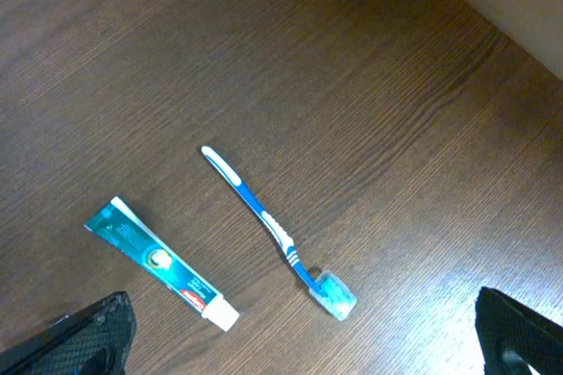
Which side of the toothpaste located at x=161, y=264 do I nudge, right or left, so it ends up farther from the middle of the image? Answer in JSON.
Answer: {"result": "right"}
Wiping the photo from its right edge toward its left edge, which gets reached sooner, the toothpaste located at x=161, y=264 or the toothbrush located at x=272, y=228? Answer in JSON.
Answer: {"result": "the toothbrush"}
